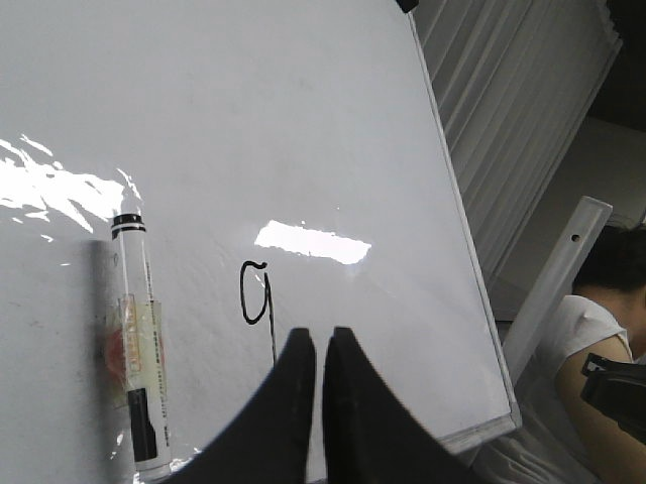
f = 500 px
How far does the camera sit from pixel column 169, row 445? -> 9.2 in
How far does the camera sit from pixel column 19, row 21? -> 9.6 in
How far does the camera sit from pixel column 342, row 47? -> 21.9 in
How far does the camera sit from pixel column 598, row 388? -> 13.2 in
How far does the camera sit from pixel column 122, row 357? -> 8.5 in
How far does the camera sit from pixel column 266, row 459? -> 2.6 in
